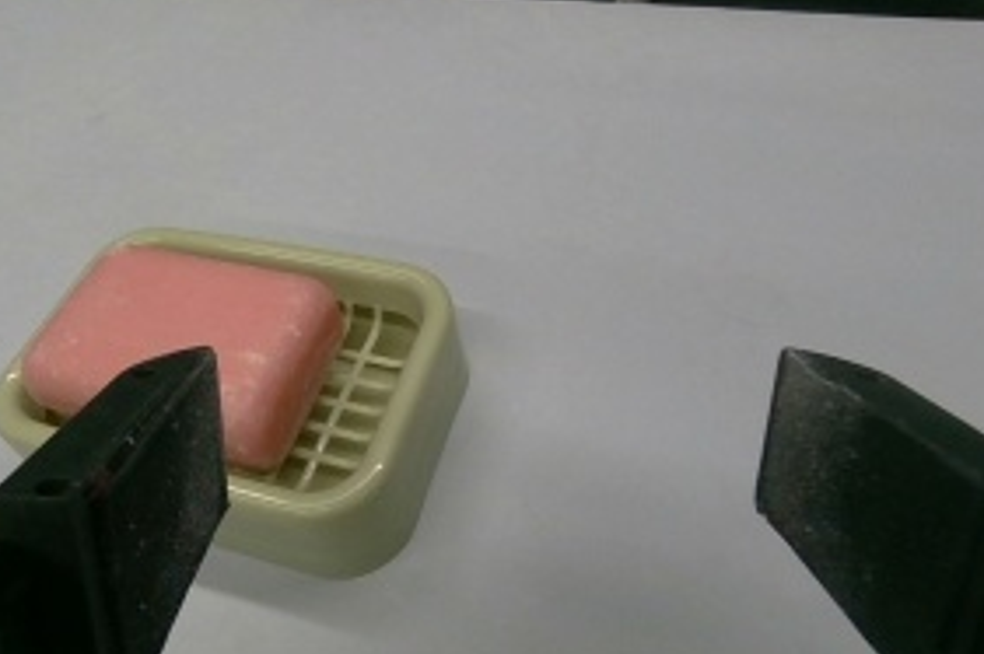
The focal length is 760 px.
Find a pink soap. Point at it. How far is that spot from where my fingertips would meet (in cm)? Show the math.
Where the fingertips would meet: at (489, 411), depth ≈ 11.2 cm
Pink soap: at (159, 302), depth ≈ 20.8 cm
Ahead = object depth - fingertip depth = 20.8 - 11.2 = 9.6 cm
Right of the fingertips ≈ -8.3 cm
Down from the fingertips ≈ -2.4 cm
Distance = √(ahead² + right² + down²) = √(9.6² + (-8.3)² + (-2.4)²) = 12.9 cm
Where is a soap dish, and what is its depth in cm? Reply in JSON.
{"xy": [323, 515], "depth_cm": 17.9}
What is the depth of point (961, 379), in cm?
21.2
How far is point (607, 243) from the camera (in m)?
0.261
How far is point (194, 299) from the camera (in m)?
0.207
